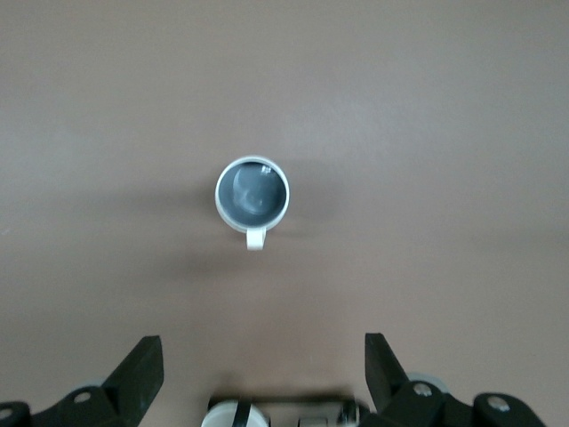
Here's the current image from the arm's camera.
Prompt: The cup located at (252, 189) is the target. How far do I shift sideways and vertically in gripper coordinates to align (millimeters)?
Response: The gripper should go 33 mm left and 59 mm up.

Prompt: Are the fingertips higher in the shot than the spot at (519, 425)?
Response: Yes.

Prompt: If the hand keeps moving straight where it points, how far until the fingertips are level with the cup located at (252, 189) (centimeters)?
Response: 30.6 cm or so.

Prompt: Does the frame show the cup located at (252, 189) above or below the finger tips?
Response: In the frame, the cup located at (252, 189) is above the finger tips.

